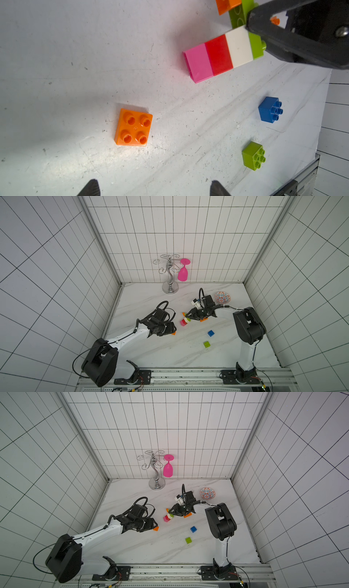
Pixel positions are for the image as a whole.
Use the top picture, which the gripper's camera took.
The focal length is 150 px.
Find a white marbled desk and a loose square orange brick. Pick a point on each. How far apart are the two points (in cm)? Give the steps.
White marbled desk: pixel (27, 84), depth ≈ 10.8 cm
Loose square orange brick: pixel (133, 127), depth ≈ 14.4 cm
Offset in the image plane ≈ 7.9 cm
Depth offset = 14.4 - 10.8 = 3.6 cm
Straight-line distance = sqrt(offset in the image plane^2 + depth offset^2) = sqrt(7.9^2 + 3.6^2) = 8.7 cm
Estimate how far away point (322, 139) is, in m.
0.518
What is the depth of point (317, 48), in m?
0.119
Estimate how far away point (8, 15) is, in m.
0.098
